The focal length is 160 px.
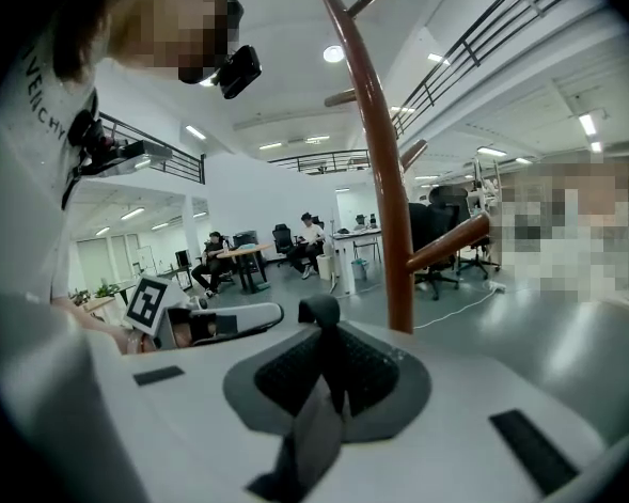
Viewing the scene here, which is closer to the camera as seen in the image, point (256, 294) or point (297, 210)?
point (256, 294)

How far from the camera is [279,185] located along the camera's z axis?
4.652 metres

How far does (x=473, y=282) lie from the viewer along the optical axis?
5.001 ft

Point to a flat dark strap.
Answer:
[308, 440]

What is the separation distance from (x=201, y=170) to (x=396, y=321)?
21.646ft

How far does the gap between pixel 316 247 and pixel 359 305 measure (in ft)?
5.427

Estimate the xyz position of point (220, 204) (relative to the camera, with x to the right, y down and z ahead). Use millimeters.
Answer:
(-2972, -1442, 4626)

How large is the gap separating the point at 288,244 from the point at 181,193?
335.2 cm

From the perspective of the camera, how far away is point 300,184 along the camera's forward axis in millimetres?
4693

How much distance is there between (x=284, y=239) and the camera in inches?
176.14

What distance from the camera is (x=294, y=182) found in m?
4.676

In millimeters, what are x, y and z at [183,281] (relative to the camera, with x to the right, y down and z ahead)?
(-3321, 779, 3501)

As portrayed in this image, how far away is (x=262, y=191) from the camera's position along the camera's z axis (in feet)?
15.218

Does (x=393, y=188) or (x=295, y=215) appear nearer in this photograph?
(x=393, y=188)

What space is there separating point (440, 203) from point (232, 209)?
5.117 metres

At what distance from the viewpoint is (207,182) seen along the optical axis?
4577mm

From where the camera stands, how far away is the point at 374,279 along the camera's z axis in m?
2.530
